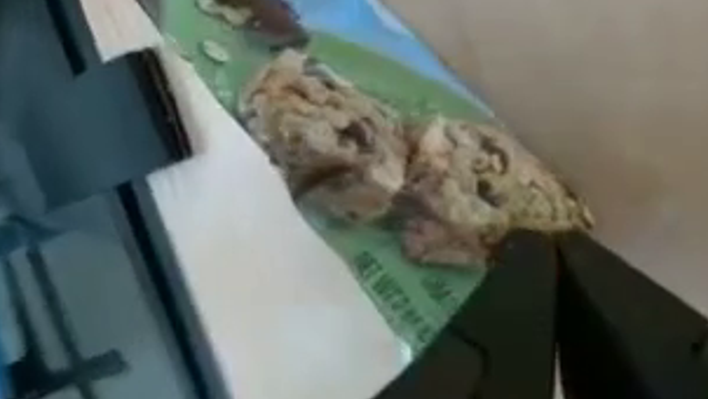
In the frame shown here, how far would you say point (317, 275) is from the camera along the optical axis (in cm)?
15.6

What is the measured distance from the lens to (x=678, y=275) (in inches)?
4.26

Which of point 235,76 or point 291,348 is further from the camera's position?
point 291,348

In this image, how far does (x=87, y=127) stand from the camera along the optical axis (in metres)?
0.17

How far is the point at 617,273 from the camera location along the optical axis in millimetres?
86

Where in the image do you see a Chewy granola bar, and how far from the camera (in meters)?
(268, 57), 0.116 meters

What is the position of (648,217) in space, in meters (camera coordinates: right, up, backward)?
(0.044, -0.003, -0.108)

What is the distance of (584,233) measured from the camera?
0.362ft

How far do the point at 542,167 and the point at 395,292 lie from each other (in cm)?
2.9

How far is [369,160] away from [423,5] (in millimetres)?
28

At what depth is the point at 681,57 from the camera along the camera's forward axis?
0.10 m

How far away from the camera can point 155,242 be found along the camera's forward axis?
184mm

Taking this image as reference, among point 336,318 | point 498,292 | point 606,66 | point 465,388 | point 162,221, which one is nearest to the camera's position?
point 465,388

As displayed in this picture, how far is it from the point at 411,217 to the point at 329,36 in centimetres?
3.0

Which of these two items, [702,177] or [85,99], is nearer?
[702,177]

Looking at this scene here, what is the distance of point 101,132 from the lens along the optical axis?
6.69 inches

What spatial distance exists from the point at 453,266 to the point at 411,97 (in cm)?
2.6

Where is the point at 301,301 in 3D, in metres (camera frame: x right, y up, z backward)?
(-0.010, -0.021, -0.161)
